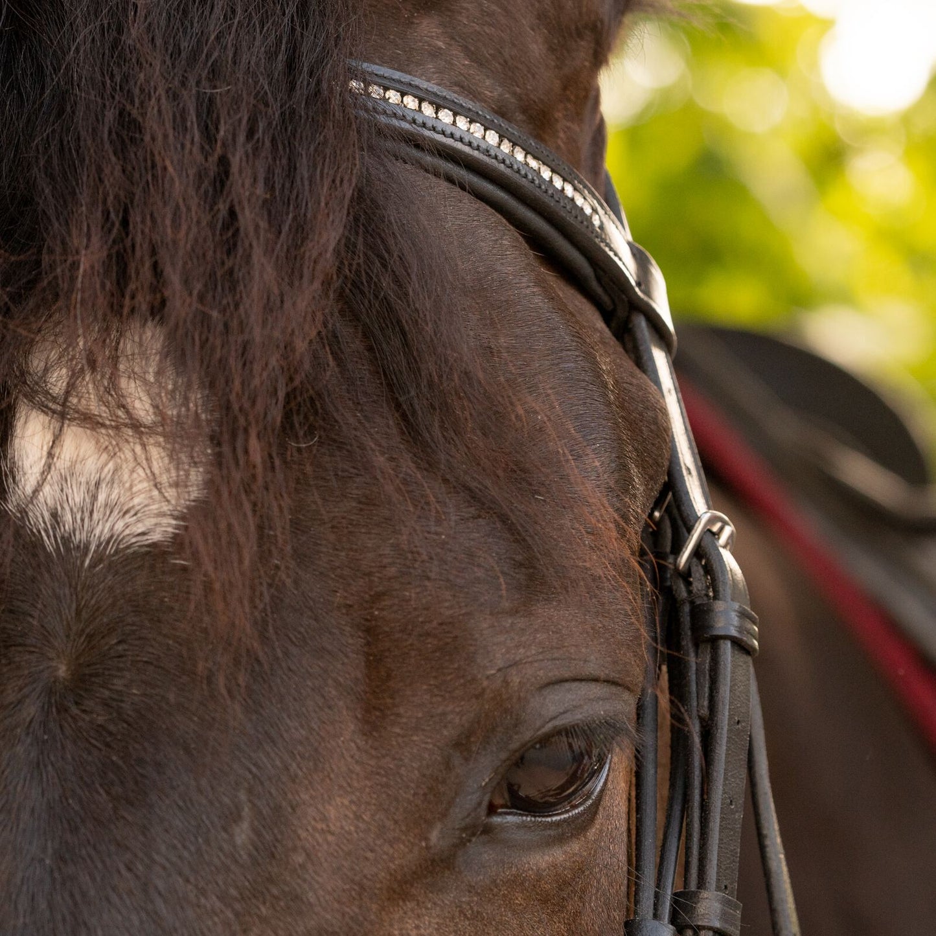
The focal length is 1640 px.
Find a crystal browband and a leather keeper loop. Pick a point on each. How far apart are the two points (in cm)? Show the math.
Crystal browband: at (519, 189), depth ≈ 44.7 cm
Leather keeper loop: at (725, 624), depth ≈ 45.4 cm
Offset in the image plane ≈ 13.2 cm
Depth offset = 45.4 - 44.7 = 0.7 cm
Straight-line distance = √(offset in the image plane² + depth offset²) = √(13.2² + 0.7²) = 13.2 cm
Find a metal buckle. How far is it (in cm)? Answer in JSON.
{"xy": [702, 529], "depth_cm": 46.4}
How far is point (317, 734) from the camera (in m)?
0.381
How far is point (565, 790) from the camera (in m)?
0.415
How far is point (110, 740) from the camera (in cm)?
37.4
